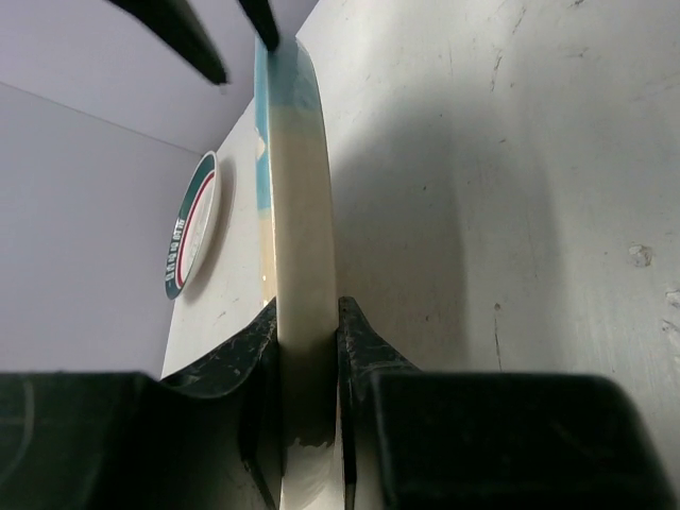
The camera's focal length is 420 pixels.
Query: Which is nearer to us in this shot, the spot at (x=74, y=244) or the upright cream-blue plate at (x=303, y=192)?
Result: upright cream-blue plate at (x=303, y=192)
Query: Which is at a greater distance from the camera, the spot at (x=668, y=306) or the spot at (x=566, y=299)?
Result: spot at (x=566, y=299)
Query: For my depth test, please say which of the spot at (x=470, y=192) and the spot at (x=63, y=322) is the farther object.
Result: spot at (x=63, y=322)
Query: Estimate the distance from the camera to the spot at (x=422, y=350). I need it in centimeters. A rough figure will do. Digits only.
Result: 18
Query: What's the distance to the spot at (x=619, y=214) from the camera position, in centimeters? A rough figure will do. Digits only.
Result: 12
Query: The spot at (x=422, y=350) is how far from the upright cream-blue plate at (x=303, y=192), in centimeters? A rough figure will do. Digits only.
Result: 10
